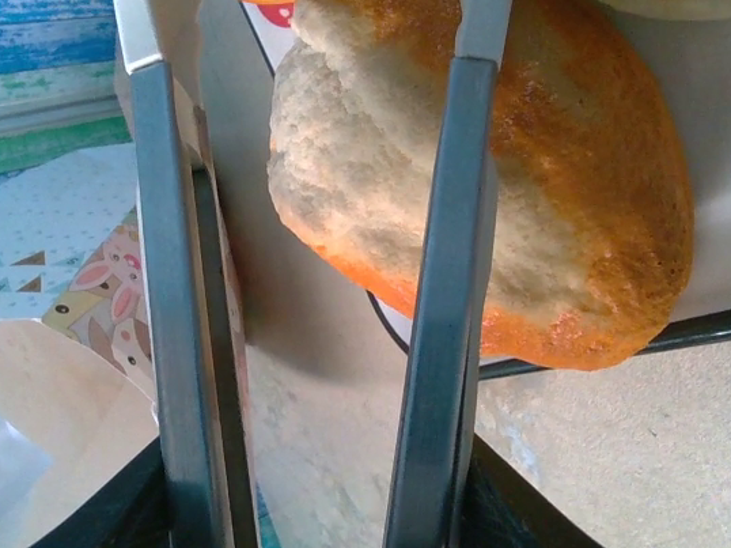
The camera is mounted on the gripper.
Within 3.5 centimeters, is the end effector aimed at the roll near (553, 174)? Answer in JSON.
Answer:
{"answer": false}
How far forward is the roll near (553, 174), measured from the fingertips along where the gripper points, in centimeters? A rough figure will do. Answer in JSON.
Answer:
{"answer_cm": 3}
